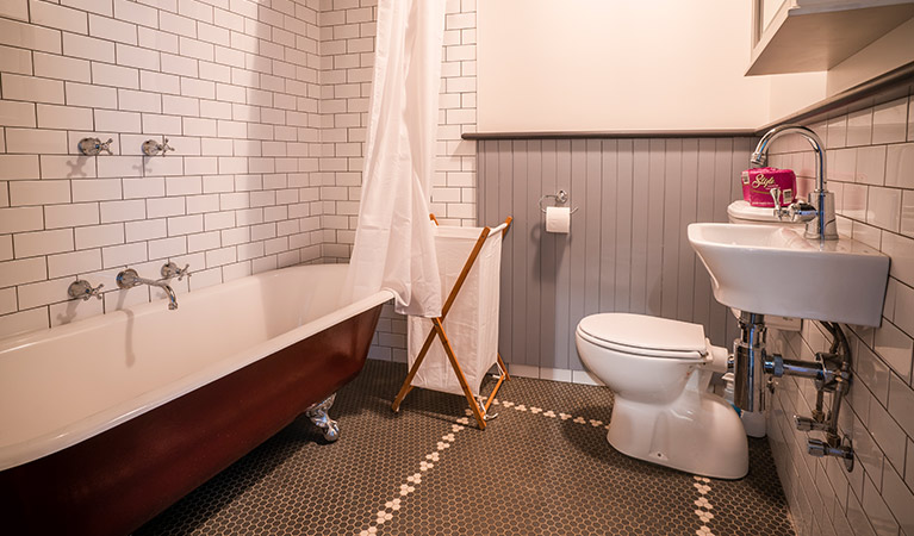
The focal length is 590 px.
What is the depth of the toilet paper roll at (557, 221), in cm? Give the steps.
Edge pixels: (557, 206), (557, 233)
True size ~ 13.6 cm
Size in pixels = 233 - 206 = 27 px
Distance = focal length * true size / size in pixels = 590 * 13.6 / 27 = 297.2 cm
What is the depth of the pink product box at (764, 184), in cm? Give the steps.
Edge pixels: (742, 187), (796, 187)
True size ~ 19.7 cm
Size in pixels = 796 - 742 = 54 px
Distance = focal length * true size / size in pixels = 590 * 19.7 / 54 = 215.2 cm
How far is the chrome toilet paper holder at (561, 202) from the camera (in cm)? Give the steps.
Edge pixels: (538, 204), (579, 208)
True size ~ 21.5 cm
Size in pixels = sqrt((579 - 538)**2 + (208 - 204)**2) = 41 px
Distance = focal length * true size / size in pixels = 590 * 21.5 / 41 = 309.4 cm
